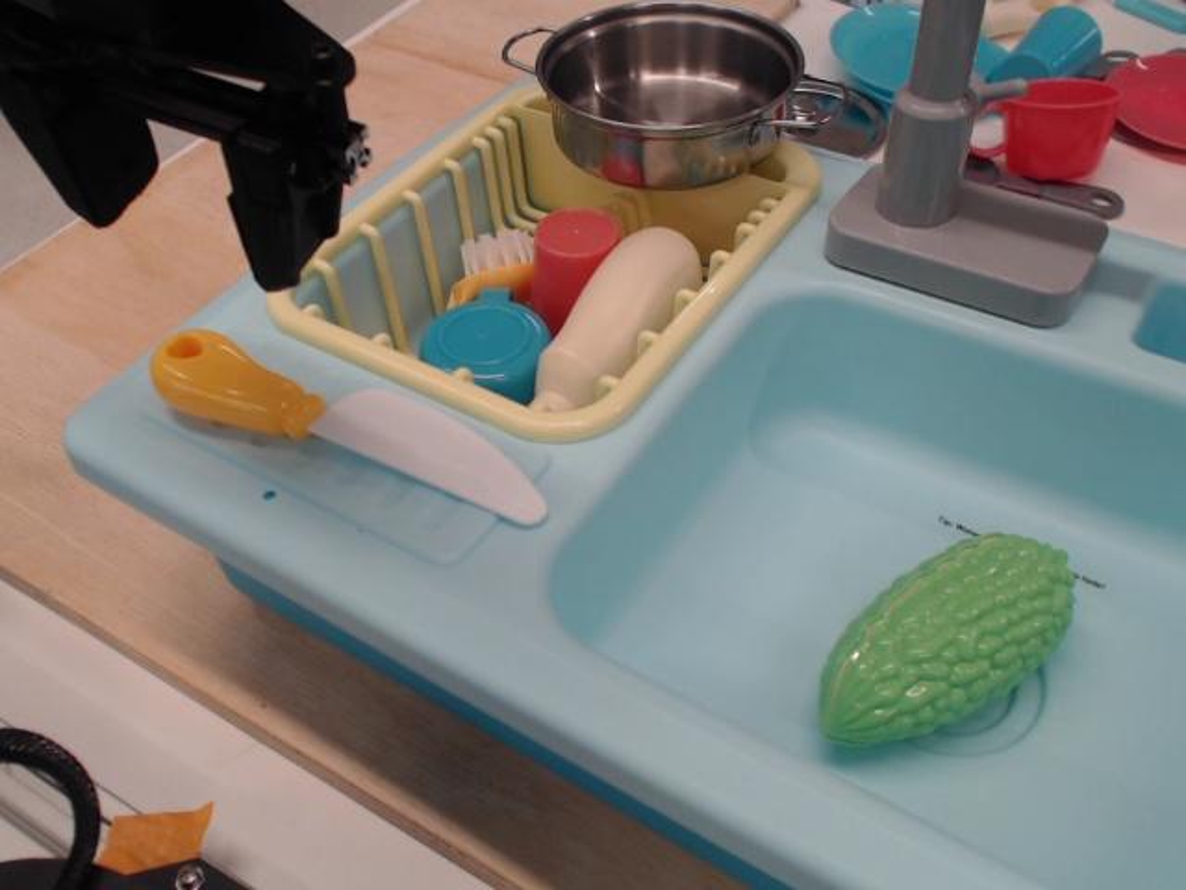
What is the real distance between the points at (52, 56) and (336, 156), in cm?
7.3
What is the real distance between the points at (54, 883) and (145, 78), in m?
0.189
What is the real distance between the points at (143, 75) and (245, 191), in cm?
3.6
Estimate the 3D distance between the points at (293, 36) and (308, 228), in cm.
5.7
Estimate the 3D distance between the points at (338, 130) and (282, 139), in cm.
1.2
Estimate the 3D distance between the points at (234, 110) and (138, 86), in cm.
2.4
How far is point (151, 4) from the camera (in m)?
0.227
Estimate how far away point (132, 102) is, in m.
0.261
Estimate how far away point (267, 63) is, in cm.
23.4
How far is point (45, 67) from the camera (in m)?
0.258
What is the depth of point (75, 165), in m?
0.278
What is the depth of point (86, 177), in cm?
28.3
